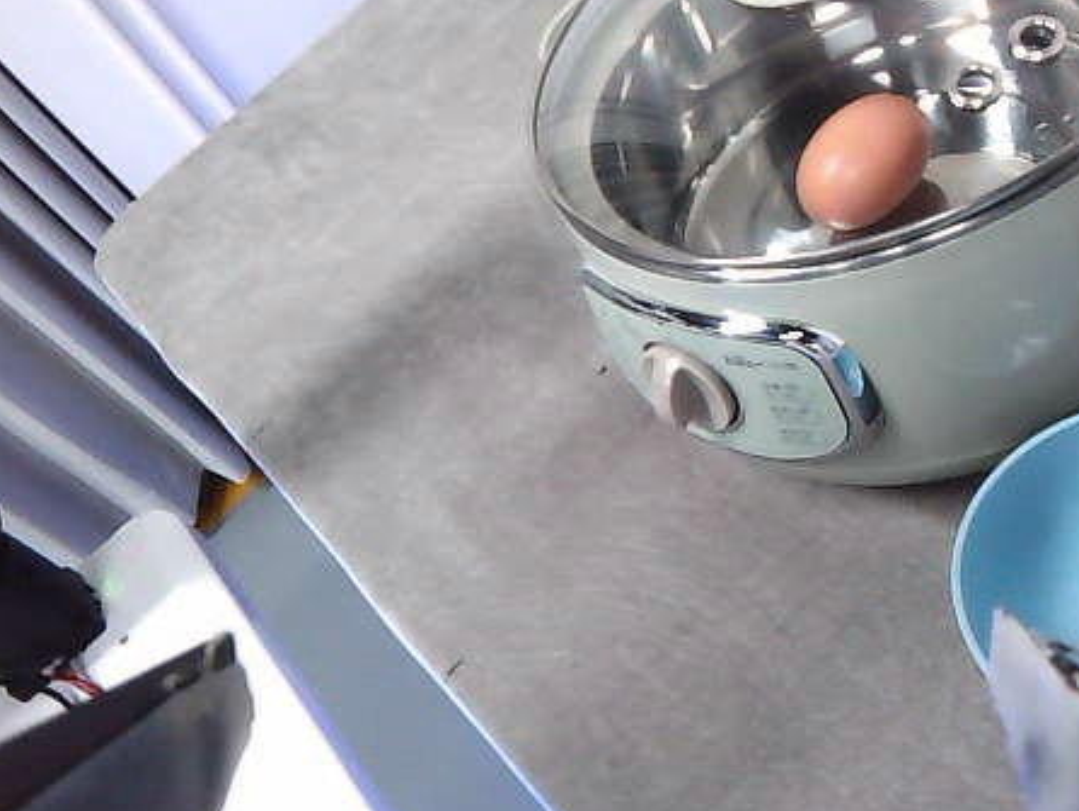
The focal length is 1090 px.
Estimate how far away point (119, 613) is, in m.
0.572
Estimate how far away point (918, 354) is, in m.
0.333
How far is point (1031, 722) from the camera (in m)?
0.123
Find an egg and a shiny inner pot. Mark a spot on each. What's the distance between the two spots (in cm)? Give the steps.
Egg: pixel (867, 153), depth ≈ 40.7 cm
Shiny inner pot: pixel (1034, 1), depth ≈ 41.8 cm
Offset across the image ≈ 8.9 cm
Depth offset = 41.8 − 40.7 = 1.1 cm
Straight-line distance = √(offset across the image² + depth offset²) = √(8.9² + 1.1²) = 9.0 cm
